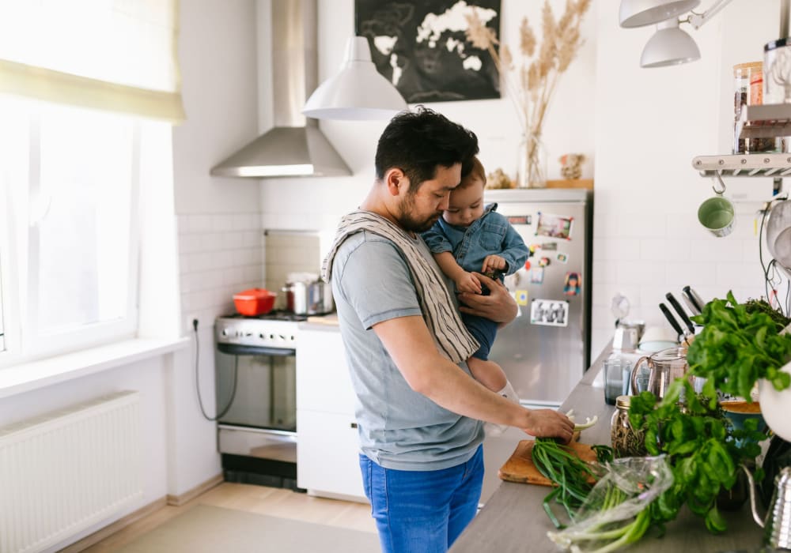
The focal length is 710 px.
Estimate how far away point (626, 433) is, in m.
1.602
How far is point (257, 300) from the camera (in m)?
4.258
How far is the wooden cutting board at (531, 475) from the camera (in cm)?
163.6
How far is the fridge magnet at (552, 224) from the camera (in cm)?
362.7
